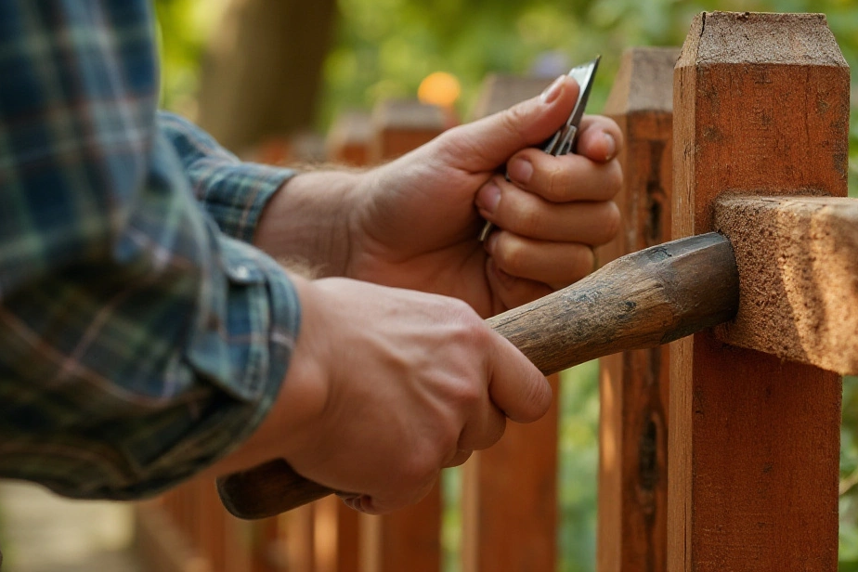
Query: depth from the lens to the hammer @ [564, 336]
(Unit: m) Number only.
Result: 0.625
